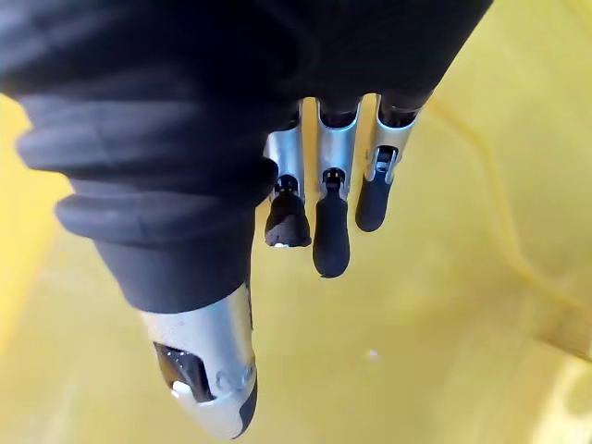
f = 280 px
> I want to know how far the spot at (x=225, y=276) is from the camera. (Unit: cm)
about 6.1 cm
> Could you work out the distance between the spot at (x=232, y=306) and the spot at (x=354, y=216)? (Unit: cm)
about 10.2 cm
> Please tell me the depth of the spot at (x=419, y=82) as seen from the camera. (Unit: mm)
about 75 mm
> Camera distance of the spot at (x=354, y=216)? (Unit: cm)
about 15.1 cm
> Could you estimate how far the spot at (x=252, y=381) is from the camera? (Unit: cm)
about 7.8 cm
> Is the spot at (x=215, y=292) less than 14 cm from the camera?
yes
